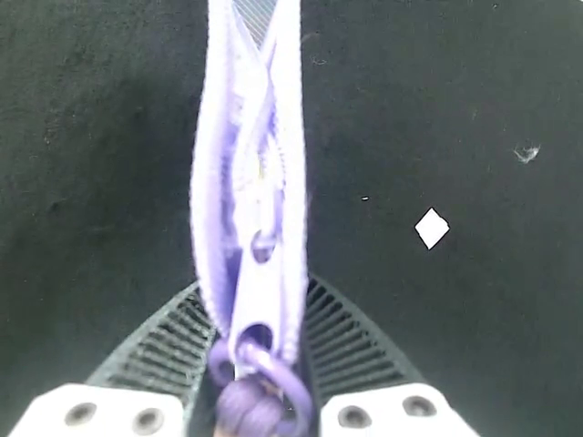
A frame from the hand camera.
Let me check the distance from the surface at (117,297) to the surface at (196,119). (in mm) Digits only. Answer: 132
Quick one: depth of the surface at (196,119)? (in mm) Digits only. Answer: 296
Camera-to-surface at (341,127) range? (in mm) Digits only. Answer: 314
What's the z-distance of the surface at (156,269) from the camera? (in mm) Digits only. Answer: 273
How far away does the surface at (160,44) sit from the point where this was shot? (in mm) Digits only. Answer: 303
Is the surface at (547,98) nearer the camera than the surface at (117,297) is? Answer: no
